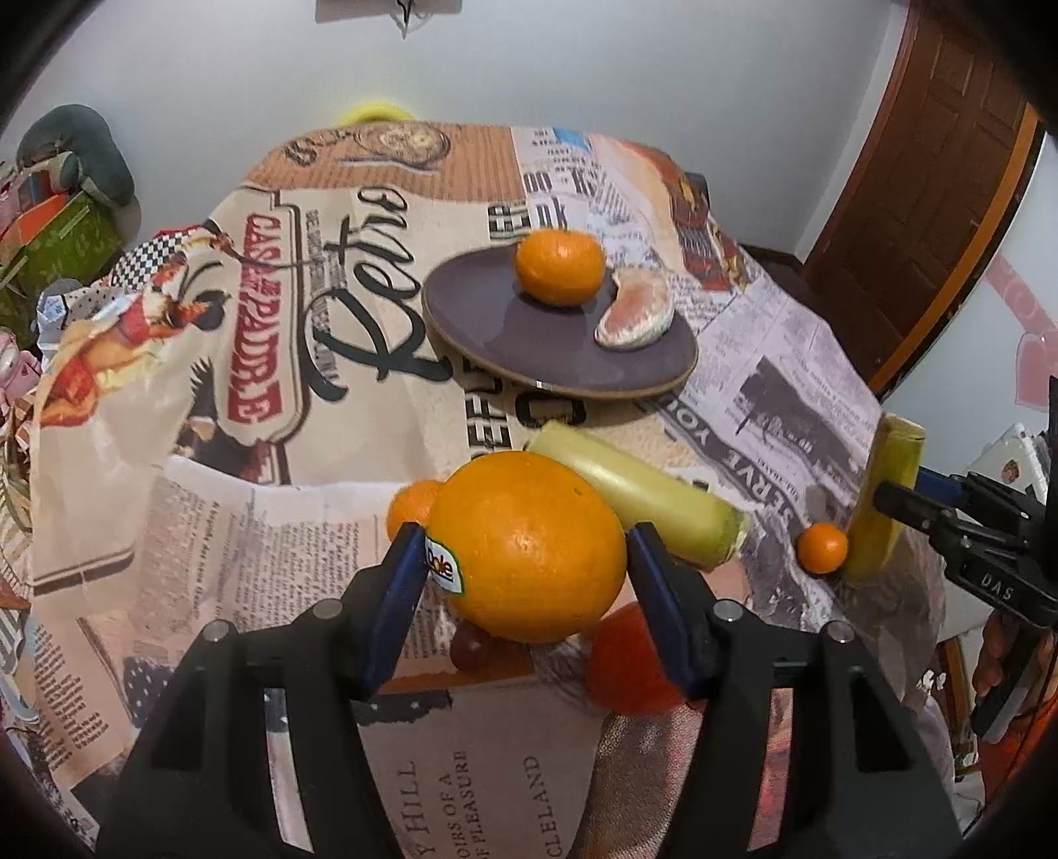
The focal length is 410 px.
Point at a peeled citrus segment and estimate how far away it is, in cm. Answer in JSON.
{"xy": [635, 308], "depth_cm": 27.5}
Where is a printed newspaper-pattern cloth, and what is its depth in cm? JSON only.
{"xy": [265, 371], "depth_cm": 21.5}
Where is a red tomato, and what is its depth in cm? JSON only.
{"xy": [629, 661], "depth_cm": 12.1}
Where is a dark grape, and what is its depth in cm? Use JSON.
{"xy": [471, 648], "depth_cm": 13.8}
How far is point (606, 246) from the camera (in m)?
0.369
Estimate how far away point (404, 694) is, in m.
0.130
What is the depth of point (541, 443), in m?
0.187
